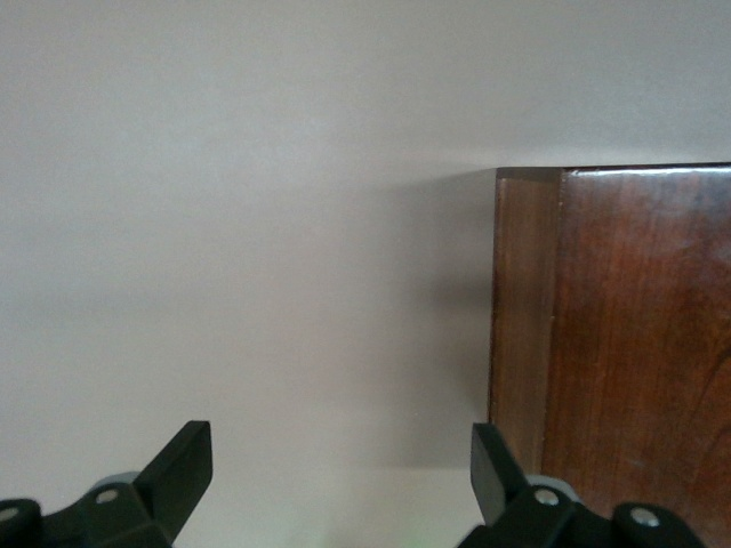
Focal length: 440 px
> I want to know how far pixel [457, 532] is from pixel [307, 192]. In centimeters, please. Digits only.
53.0
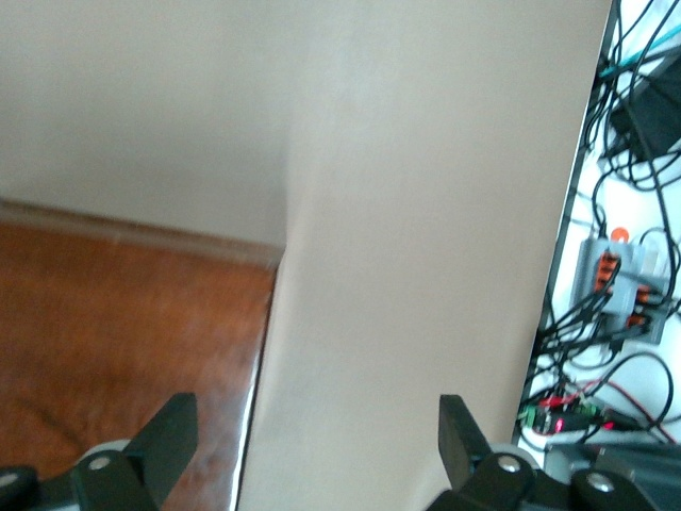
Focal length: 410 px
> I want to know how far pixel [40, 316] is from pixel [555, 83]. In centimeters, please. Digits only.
61.4
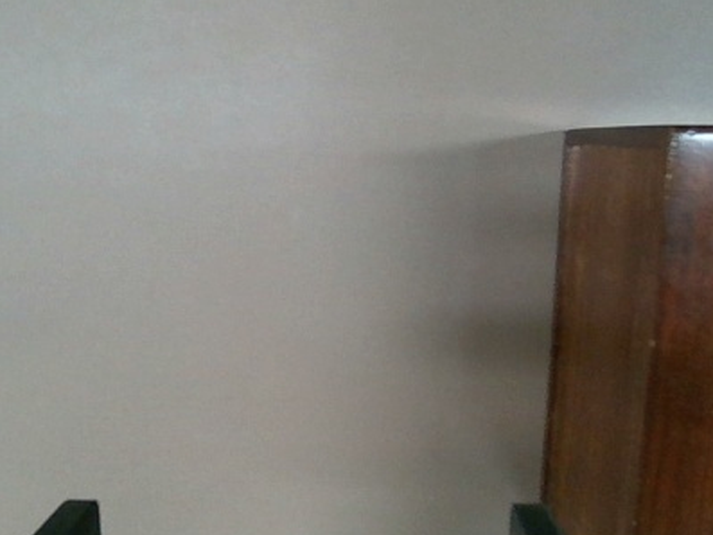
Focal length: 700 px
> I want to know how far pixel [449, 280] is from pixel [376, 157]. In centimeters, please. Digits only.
12.0
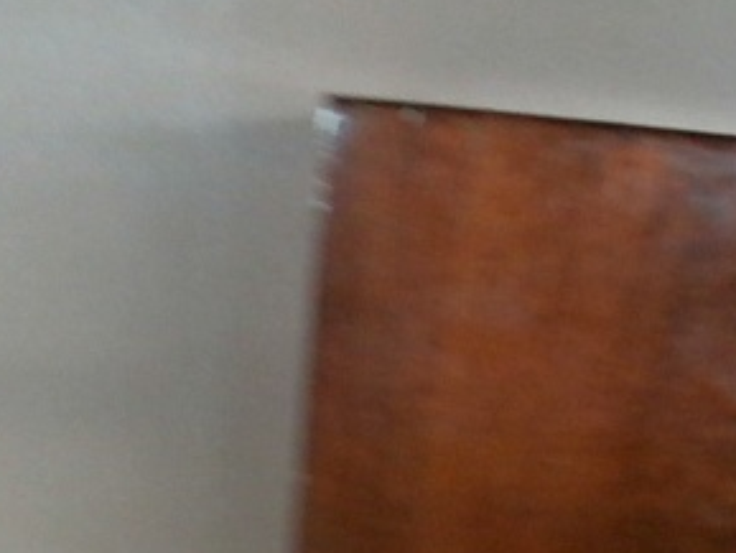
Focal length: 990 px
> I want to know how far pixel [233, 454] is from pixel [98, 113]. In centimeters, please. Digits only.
18.7
